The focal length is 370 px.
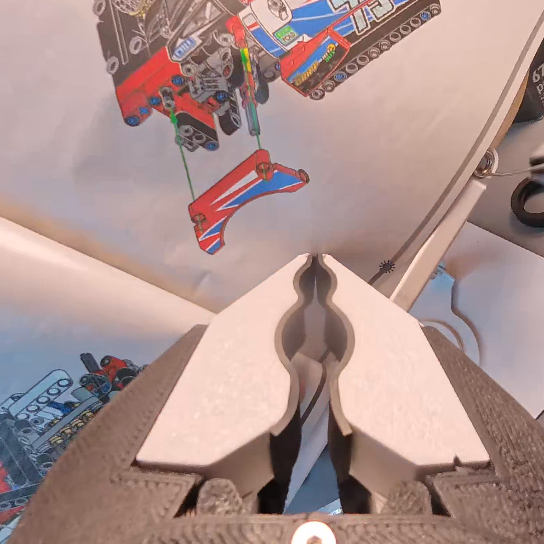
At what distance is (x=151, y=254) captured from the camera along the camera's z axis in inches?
5.54

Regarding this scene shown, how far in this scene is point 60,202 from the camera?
0.442 feet

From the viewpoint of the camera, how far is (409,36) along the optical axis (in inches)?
5.01

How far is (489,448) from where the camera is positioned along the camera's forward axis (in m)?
0.061

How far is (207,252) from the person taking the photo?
0.141m

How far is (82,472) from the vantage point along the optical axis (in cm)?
6.5

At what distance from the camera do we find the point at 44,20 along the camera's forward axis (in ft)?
0.403

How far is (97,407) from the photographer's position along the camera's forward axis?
143mm

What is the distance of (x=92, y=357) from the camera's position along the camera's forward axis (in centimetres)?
13.6

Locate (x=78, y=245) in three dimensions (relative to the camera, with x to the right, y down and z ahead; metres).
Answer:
(-0.065, -0.008, 0.139)
